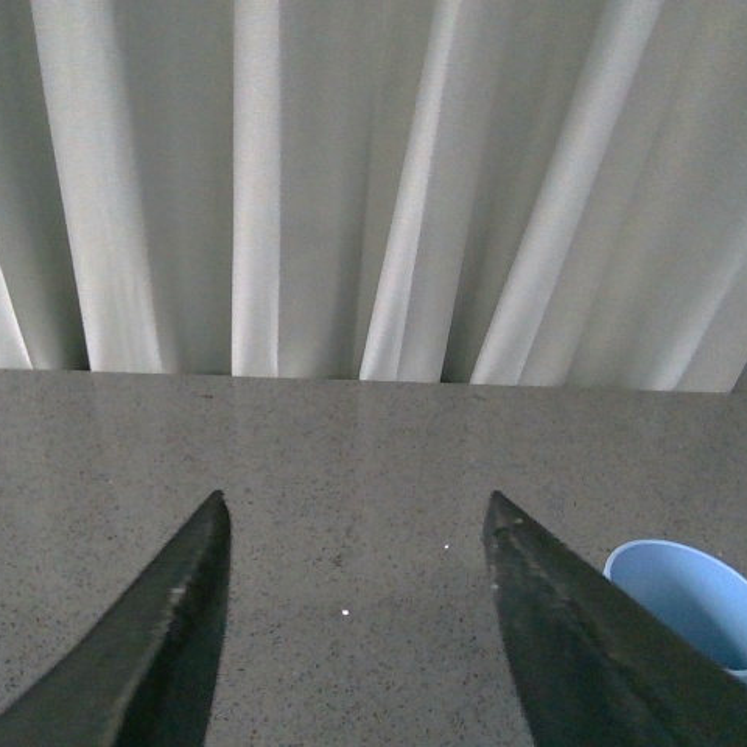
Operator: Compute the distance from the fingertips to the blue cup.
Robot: 329 mm.
